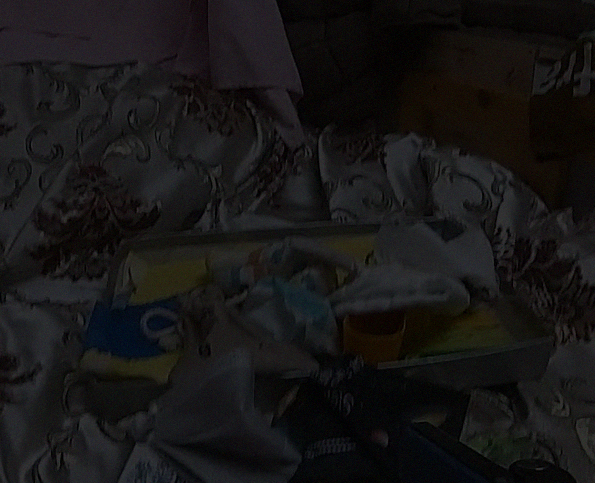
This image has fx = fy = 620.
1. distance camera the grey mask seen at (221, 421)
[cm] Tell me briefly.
Around 33.5 centimetres.
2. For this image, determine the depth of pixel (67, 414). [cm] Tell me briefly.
40.9 centimetres from the camera.
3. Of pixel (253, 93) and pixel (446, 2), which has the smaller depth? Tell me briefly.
pixel (446, 2)
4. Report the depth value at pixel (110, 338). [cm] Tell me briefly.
I'd estimate 48.0 centimetres.
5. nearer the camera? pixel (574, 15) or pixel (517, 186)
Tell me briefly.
pixel (517, 186)
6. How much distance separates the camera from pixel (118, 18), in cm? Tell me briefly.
Around 104.4 centimetres.
